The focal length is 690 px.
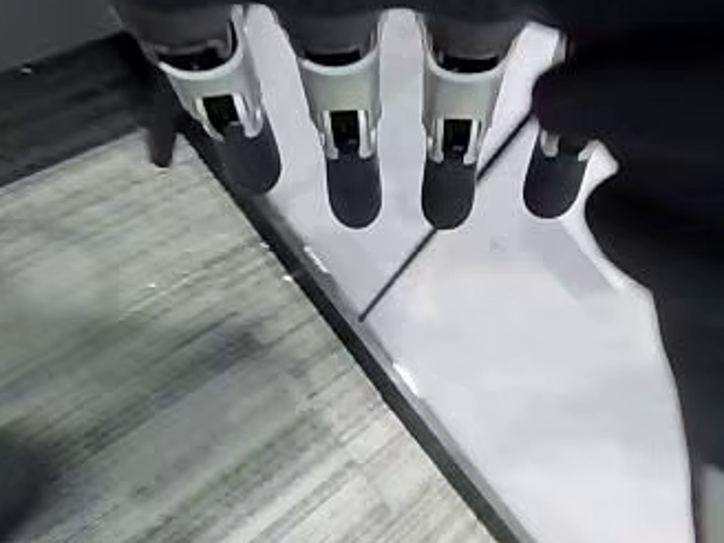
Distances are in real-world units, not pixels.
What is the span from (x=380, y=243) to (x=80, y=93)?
0.33 metres

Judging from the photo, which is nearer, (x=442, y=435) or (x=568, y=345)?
(x=568, y=345)

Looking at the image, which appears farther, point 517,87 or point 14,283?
point 14,283

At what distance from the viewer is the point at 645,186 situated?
0.06 meters

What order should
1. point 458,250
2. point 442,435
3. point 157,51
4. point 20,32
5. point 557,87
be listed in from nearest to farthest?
point 557,87
point 157,51
point 20,32
point 458,250
point 442,435

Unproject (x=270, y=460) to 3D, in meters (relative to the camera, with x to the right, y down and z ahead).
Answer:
(-0.078, 0.164, 0.590)

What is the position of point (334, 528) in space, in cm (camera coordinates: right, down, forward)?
(-2.3, 22.3, 58.2)

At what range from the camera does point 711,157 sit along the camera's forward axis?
0.05 meters

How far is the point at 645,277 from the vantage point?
0.210ft

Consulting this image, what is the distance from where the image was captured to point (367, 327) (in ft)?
2.14

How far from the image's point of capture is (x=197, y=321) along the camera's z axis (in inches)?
24.53

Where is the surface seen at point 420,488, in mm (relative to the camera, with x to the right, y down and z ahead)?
(55, 202, 620)

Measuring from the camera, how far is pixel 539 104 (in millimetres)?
68

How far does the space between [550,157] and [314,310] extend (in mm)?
524

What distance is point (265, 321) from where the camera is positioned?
2.108 ft

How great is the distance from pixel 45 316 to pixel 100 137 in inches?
7.06

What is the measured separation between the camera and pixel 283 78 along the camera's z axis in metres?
0.57

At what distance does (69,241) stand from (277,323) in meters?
0.19

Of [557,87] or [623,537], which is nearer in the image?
[557,87]

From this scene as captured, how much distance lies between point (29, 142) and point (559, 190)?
0.60 meters

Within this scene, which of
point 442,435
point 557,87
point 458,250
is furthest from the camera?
point 442,435

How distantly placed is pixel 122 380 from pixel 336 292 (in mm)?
205

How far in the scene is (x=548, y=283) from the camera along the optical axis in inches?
16.58
